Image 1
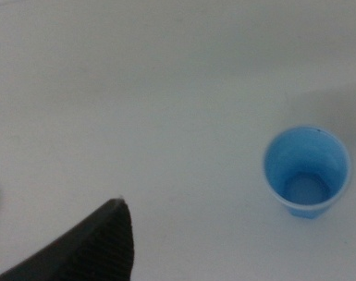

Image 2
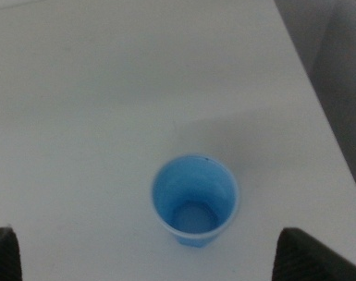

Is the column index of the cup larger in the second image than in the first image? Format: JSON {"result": "no"}
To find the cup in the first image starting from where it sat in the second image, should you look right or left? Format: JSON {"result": "right"}
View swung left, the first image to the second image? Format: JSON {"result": "no"}
